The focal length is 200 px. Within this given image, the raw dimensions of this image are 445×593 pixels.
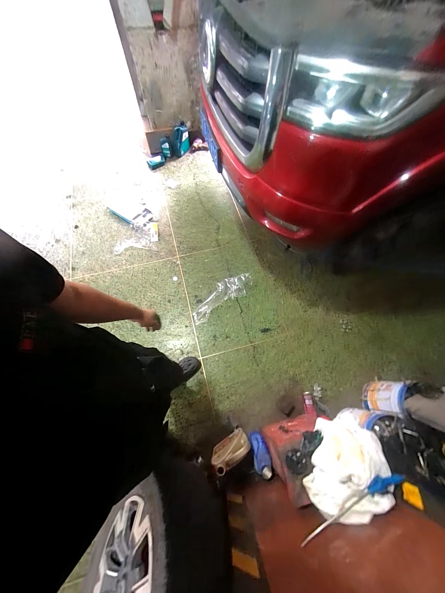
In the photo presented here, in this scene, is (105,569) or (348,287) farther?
(348,287)

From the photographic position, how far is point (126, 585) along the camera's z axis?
72.2 centimetres

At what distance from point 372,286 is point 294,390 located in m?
0.908

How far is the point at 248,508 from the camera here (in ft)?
2.808

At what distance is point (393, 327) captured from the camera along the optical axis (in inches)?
58.90

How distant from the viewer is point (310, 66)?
661 millimetres

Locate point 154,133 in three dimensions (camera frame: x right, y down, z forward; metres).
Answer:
(-0.611, -1.473, 1.855)

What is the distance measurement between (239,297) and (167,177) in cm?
136.2

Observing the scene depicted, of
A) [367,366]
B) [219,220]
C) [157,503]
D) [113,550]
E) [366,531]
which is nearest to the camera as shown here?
[366,531]

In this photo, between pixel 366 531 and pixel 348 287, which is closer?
pixel 366 531

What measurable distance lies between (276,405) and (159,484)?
2.549ft

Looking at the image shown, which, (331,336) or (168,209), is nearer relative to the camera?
(331,336)

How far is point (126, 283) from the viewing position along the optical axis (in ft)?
5.142

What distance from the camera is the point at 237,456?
99.9cm

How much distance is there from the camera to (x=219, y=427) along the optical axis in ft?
4.031

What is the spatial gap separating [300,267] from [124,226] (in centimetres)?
150.5

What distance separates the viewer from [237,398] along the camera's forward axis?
1.299 meters

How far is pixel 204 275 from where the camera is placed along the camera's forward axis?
5.358 feet

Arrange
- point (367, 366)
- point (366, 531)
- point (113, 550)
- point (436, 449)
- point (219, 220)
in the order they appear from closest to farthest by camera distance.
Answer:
point (366, 531), point (113, 550), point (436, 449), point (367, 366), point (219, 220)

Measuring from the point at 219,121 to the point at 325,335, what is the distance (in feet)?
4.730

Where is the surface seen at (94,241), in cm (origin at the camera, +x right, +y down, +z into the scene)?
(-105.0, -44.9, 168.5)

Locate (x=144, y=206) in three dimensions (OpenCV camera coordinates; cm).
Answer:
(-68.0, -79.1, 179.1)

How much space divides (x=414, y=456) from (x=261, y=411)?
0.746m
